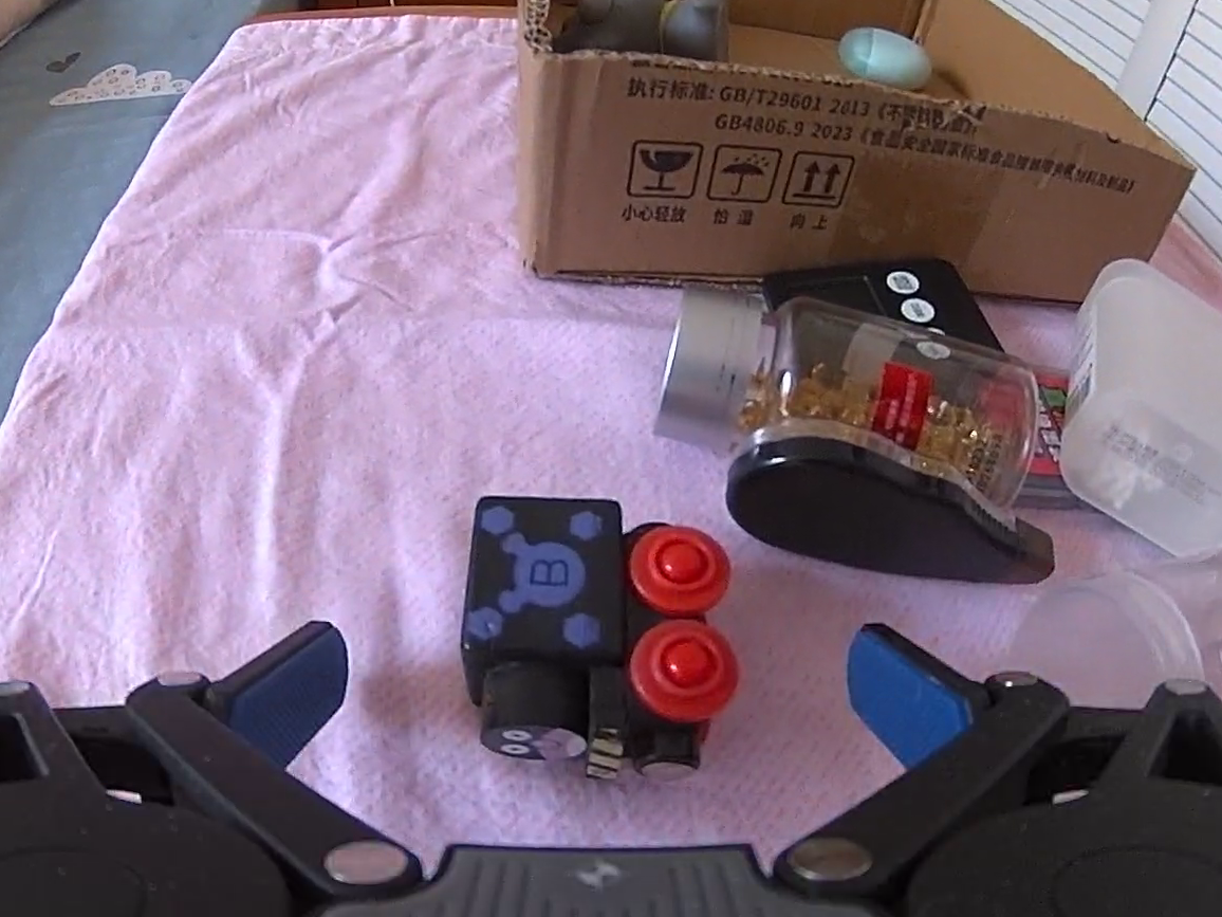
The direction the pink cloth located at <303, 347> must move sideways to be horizontally centred in the image is right.
Distance to the camera of the black toy train car, compared with the pink cloth located at <303, 347>: closer.
If the robot picked up the pink cloth located at <303, 347>, it would carry it to the black toy train car by moving it to the right in the frame.
To place the pink cloth located at <303, 347> at the grey elephant toy, the robot would have to move it horizontally to the right in the image.
In this photo, the way the pink cloth located at <303, 347> must go, left or right, to reach the cardboard box located at <656, 170> is right.
